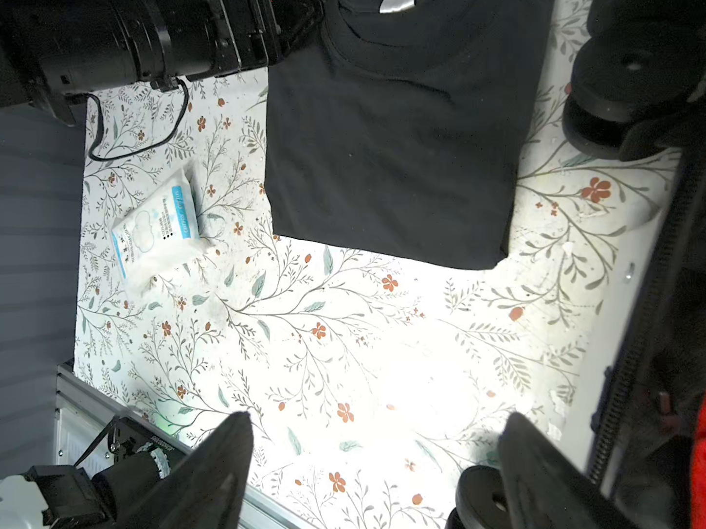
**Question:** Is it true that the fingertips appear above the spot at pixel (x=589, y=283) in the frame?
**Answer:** No

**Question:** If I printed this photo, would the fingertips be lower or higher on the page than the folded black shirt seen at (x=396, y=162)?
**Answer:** Lower

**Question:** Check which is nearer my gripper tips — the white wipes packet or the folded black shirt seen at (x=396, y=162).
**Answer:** The folded black shirt

